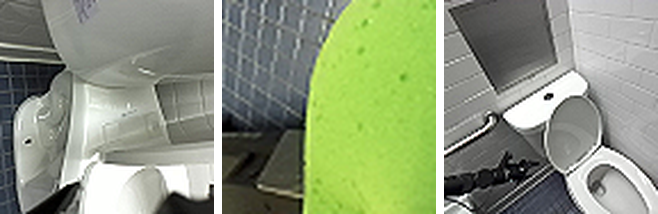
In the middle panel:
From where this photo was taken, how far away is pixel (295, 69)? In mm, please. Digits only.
573
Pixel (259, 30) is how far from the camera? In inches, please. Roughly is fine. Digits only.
23
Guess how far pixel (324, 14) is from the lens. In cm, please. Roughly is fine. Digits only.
49
